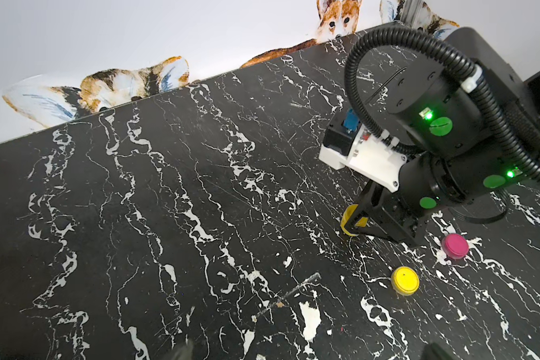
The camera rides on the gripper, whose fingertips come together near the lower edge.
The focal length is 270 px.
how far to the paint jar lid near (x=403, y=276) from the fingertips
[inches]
11.3 in.
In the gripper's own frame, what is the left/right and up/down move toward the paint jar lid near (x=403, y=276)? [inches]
Right by 4.9 in; down by 5.8 in.
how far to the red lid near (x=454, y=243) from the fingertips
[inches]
14.0 in.
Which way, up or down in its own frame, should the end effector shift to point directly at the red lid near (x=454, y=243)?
Down.
